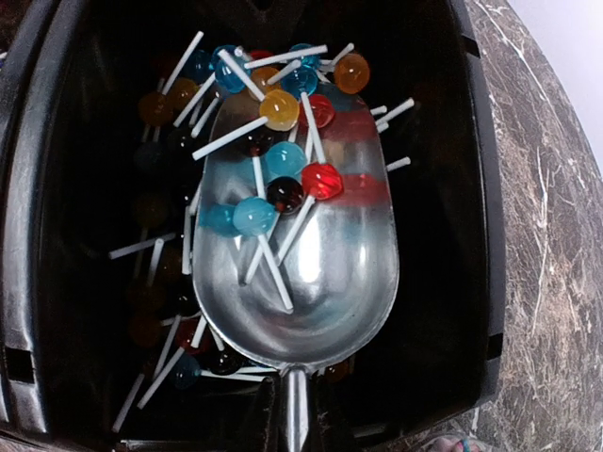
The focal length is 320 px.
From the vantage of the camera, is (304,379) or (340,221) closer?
(304,379)

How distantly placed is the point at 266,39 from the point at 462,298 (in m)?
0.120

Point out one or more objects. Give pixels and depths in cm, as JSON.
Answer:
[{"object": "metal scoop", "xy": [311, 273], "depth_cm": 11.1}]

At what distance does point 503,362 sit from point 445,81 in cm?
19.7

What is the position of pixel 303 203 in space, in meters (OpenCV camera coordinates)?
(0.004, -0.008, 0.117)

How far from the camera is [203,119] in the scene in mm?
119

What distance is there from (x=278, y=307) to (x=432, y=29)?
10.7 centimetres

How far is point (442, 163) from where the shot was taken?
9.1cm

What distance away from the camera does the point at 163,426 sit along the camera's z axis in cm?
8.7

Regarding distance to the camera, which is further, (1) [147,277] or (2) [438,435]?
(2) [438,435]

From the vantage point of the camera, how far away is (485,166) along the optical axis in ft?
0.247

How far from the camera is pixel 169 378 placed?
10.8 cm

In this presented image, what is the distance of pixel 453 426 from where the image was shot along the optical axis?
161 mm

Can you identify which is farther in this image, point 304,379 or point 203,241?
point 203,241

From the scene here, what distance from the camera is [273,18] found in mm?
107

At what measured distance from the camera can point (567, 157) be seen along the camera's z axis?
0.843ft

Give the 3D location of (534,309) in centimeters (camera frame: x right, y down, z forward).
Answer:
(19.0, 6.5, 19.8)

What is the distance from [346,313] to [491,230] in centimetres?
5.1
